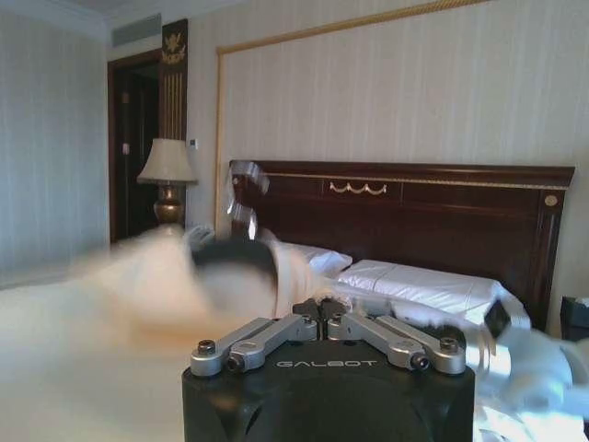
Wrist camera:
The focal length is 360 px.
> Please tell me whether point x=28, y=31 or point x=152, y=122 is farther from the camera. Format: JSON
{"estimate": "point x=152, y=122"}
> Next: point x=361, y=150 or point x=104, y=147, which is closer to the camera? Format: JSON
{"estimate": "point x=361, y=150"}
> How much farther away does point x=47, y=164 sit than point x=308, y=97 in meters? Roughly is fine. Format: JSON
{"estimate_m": 0.9}
